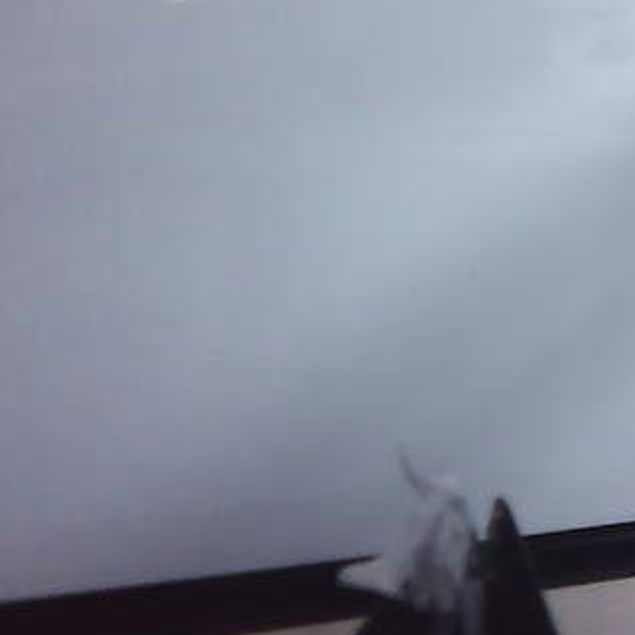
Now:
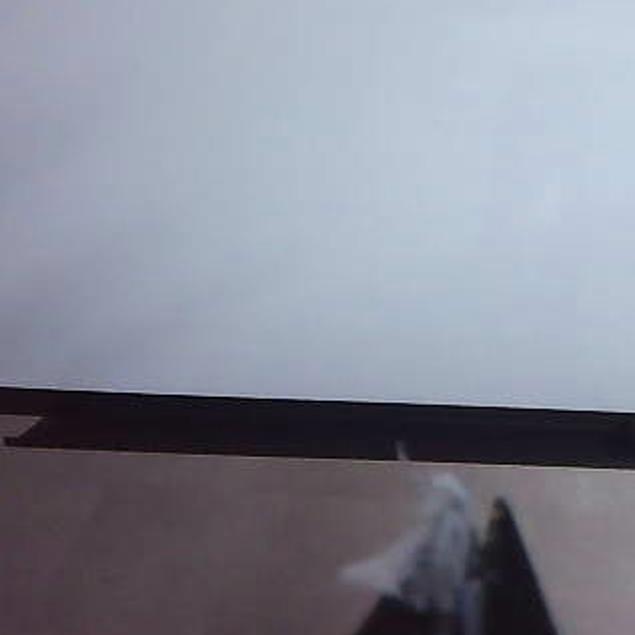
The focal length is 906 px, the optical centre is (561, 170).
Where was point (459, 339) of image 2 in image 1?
[133, 523]
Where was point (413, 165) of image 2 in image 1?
[60, 355]
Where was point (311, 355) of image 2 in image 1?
out of view
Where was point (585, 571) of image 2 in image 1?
out of view
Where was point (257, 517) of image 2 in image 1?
out of view
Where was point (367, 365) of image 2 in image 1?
[30, 566]
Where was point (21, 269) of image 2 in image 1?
out of view
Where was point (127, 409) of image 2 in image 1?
out of view
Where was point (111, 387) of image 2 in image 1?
out of view
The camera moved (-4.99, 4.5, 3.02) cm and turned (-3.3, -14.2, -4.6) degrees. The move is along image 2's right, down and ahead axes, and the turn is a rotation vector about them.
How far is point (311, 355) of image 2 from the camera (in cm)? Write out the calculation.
Match in image 1: out of view, so can't triangulate
Depth: about 44.8 cm
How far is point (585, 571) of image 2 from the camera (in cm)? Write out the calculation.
Match in image 1: out of view, so can't triangulate
Depth: about 39.0 cm
